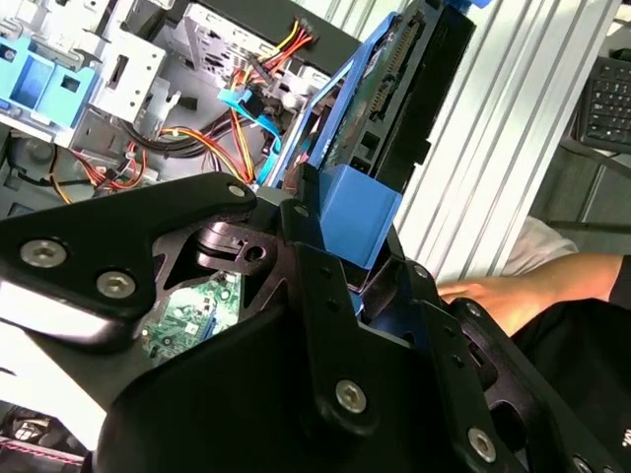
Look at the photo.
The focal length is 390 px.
> Taking the disk @ (380,129) as the reference, how far behind it is the spot at pixel (508,326) in depth?
a) 372 mm b) 261 mm c) 530 mm
a) 372 mm
> If I'm looking through this camera, how far away is the spot at pixel (317,70)?
a) 315 mm b) 679 mm
a) 315 mm
> Camera distance of the spot at pixel (329,230)?
a) 131 mm b) 430 mm c) 72 mm d) 237 mm
a) 131 mm
> What's the distance from my viewpoint to the spot at pixel (408,268)?
a) 251 mm b) 64 mm c) 498 mm d) 127 mm
d) 127 mm
> Estimate the distance from the camera to the spot at pixel (210,181).
a) 54 mm b) 213 mm c) 108 mm
c) 108 mm
> Distance from camera to the spot at pixel (586,200) minus distance to the spot at pixel (463,353): what is it?
a) 150 mm b) 315 mm c) 1383 mm d) 660 mm
c) 1383 mm
